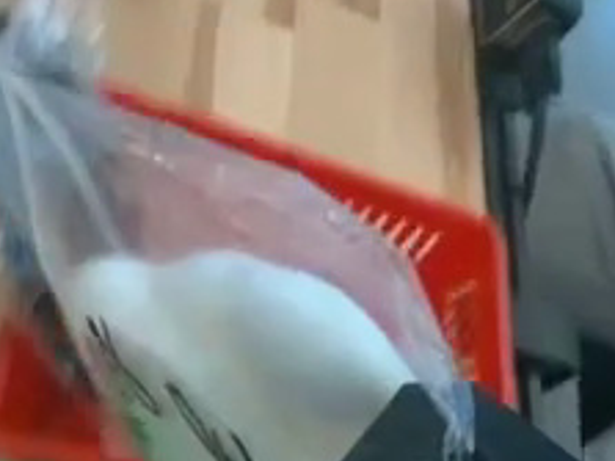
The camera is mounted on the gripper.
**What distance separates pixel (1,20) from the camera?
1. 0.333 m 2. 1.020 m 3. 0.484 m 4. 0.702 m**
1

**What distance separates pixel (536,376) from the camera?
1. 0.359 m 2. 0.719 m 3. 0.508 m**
1

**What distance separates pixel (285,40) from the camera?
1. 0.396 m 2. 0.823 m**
1

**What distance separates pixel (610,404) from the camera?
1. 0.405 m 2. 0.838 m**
2

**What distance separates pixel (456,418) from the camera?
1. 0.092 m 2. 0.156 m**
1

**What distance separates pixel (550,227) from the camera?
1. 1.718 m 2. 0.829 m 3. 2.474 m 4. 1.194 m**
2

